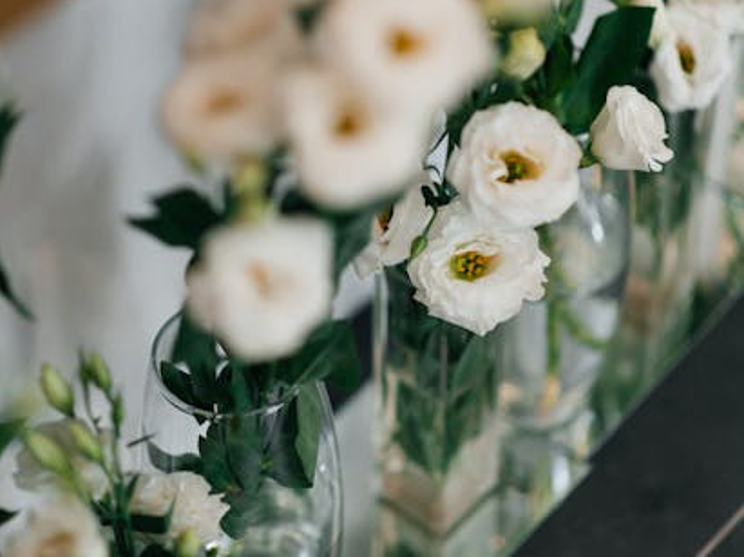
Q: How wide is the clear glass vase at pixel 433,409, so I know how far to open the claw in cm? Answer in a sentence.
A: My estimate is 6.6 cm.
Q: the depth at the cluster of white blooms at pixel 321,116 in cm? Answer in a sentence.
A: I'd say 87.6 cm.
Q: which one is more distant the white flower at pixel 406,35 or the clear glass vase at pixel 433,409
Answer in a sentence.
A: That would be the clear glass vase.
